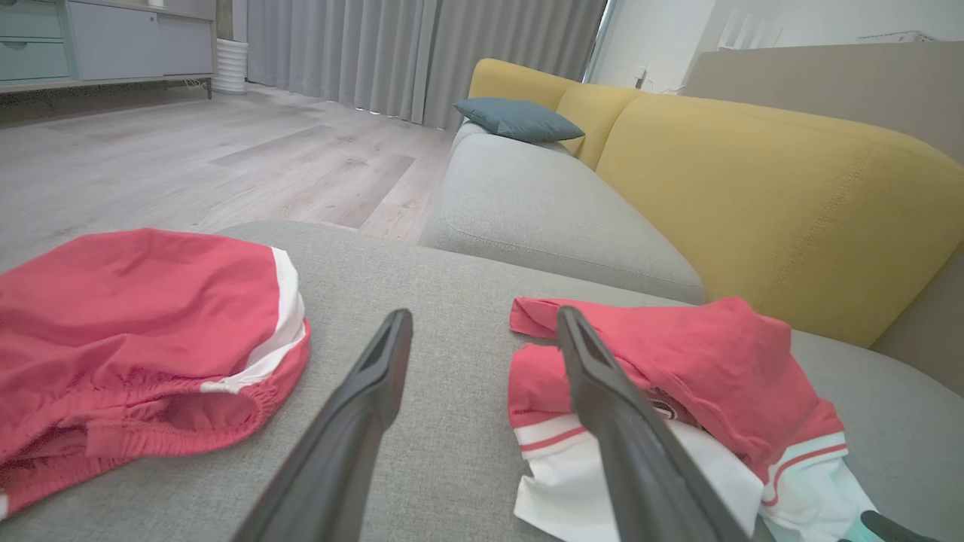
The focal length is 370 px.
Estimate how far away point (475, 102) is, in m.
1.770
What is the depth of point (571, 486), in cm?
20.4
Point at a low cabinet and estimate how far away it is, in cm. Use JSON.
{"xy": [99, 41], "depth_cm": 154.7}
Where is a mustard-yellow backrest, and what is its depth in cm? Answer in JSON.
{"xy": [761, 202], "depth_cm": 67.5}
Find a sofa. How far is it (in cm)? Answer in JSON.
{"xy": [543, 217], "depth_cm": 71.6}
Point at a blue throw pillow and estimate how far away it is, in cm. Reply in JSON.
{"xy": [518, 120], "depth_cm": 160.7}
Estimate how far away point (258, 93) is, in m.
2.987
